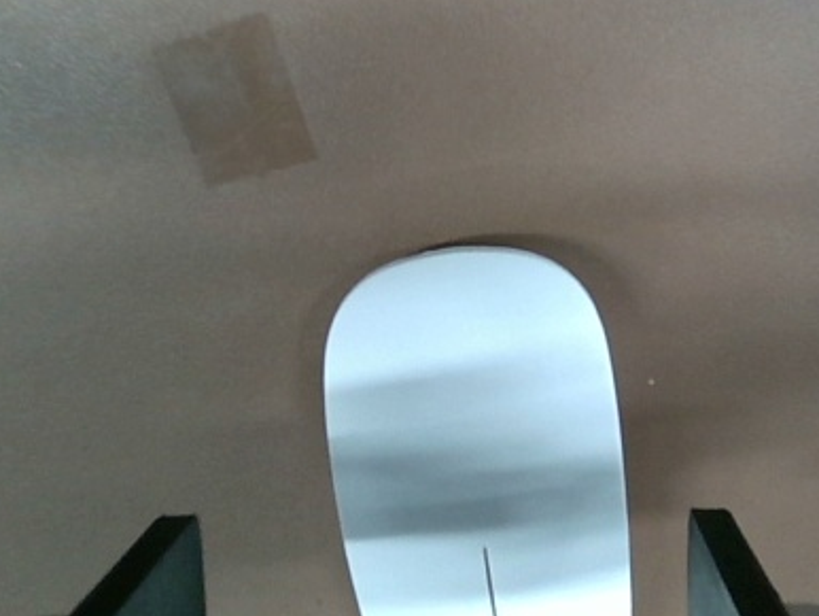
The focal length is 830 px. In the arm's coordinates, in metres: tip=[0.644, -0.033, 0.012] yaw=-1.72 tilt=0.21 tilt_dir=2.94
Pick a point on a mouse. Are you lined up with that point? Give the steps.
Mouse: pixel (474, 425)
Where the gripper would land: (451, 512)
Error right in the image: about 0.005 m
Error up in the image: about 0.020 m
Image right, in the arm's axes = (cos(yaw), sin(yaw)) = (cos(-1.72), sin(-1.72)) = (-0.149, -0.989)
Image up, in the arm's axes = (-sin(yaw), cos(yaw)) = (0.989, -0.149)
Move = error right * image right + error up * image up = 0.005 * (-0.149, -0.989) + 0.020 * (0.989, -0.149) = (0.019, -0.008) m
Target = tip + move = (0.644, -0.033) + (0.019, -0.008) = (0.663, -0.041) m
Length of the move = sqrt(0.019^2 + (-0.008)^2) = 0.021 m
Lined up (within 0.02 m)? 0.021 >= 0.02, so no
